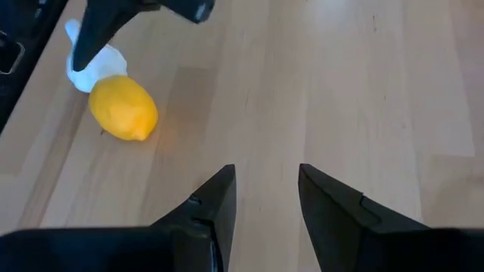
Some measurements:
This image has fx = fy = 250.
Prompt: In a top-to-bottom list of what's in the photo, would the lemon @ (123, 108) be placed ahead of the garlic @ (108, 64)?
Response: No

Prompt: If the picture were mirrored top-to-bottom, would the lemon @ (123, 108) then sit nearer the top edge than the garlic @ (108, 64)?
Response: Yes

